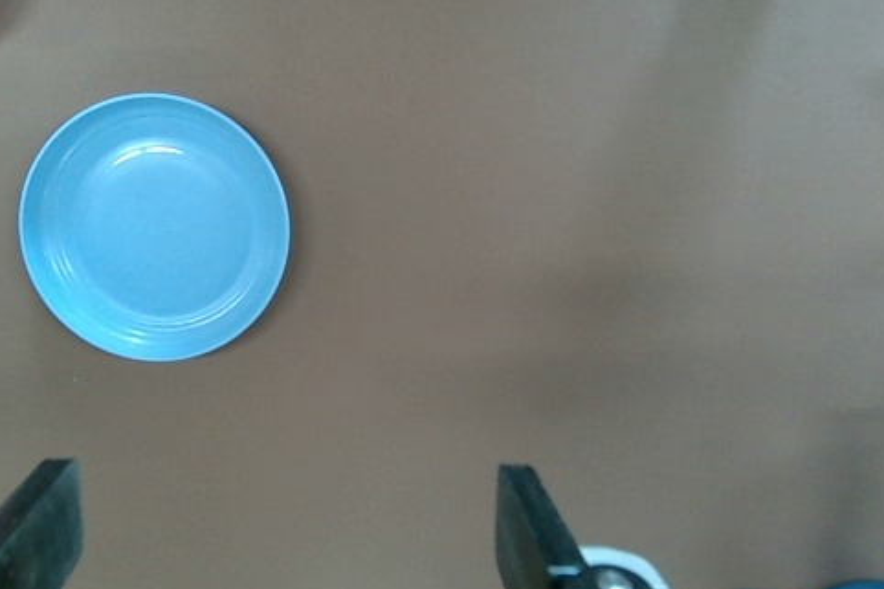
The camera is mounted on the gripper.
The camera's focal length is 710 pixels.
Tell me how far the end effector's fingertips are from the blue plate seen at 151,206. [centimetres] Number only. 40.0
